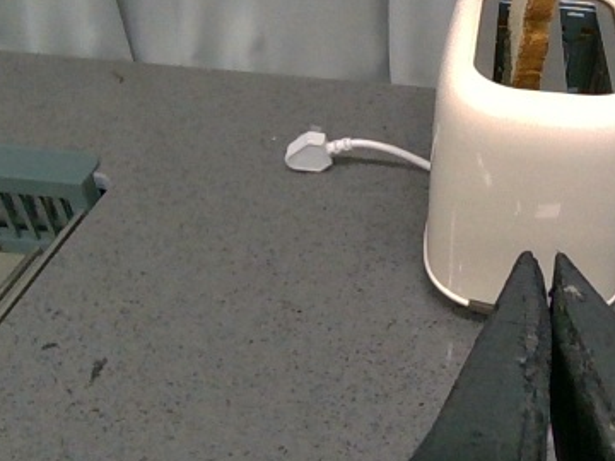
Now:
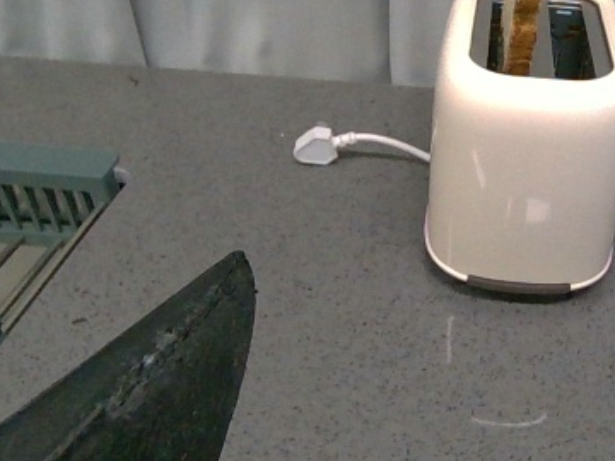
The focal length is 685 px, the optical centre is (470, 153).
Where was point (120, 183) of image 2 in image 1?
[100, 190]
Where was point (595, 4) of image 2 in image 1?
[610, 6]
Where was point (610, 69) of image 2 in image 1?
out of view
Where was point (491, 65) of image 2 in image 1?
[497, 73]
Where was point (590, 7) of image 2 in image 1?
[605, 10]
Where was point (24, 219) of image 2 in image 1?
[0, 225]
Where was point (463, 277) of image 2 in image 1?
[464, 302]
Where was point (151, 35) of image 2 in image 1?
[137, 28]
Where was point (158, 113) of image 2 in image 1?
[143, 113]
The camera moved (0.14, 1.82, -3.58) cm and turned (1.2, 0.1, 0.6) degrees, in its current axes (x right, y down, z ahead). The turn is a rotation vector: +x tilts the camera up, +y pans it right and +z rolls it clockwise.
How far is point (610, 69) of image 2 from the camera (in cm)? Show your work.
In image 1: out of view, so can't triangulate
Estimated depth: about 42.6 cm
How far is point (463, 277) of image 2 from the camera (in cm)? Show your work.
In image 1: (464, 302)
Lens distortion: small
Corrected for the turn = (464, 302) rotated by (-1.2, -0.1, -0.6) degrees = (464, 317)
Disparity in y = 317 - 277 = 40 px
Pixels from centre = 317 - 153 = 164 px
Depth = (focal length * move down - pixels from centre * move ahead) / disparity = (685 * 1.82 - 164 * (-3.58)) / 40 = (1246.7 - (-587.12)) / 40 = 1833.82 / 40 = 45.8 cm
